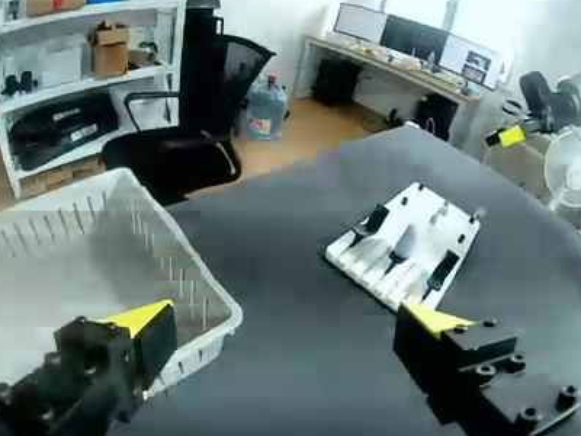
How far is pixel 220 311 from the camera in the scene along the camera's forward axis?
238 millimetres

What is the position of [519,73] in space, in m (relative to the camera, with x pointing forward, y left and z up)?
(2.017, -2.156, 1.288)

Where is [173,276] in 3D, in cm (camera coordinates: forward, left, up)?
(29.0, 11.7, -6.1)

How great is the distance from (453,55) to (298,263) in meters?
2.738

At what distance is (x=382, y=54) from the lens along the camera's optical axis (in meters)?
2.417

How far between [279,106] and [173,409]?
2.173 meters

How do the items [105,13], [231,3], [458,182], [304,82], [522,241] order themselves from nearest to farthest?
[522,241] → [458,182] → [105,13] → [231,3] → [304,82]

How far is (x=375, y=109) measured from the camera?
3234 millimetres

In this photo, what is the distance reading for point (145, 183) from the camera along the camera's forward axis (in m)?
0.992

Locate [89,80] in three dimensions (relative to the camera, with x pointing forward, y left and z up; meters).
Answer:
(1.292, 1.112, 0.735)

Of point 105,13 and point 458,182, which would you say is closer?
point 458,182

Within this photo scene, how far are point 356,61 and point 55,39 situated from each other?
9.533 feet

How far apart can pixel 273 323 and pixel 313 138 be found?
2307 millimetres

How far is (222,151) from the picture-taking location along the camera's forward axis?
1.224 m

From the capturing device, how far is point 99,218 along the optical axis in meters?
0.331

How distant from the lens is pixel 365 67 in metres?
3.086

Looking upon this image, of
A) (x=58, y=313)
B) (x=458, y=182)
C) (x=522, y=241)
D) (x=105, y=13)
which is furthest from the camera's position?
(x=105, y=13)

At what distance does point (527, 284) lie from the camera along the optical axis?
1.295ft

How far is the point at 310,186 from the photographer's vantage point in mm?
505

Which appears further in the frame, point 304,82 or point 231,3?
point 304,82

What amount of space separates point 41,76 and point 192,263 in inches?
66.48

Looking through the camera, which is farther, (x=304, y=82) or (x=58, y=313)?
(x=304, y=82)
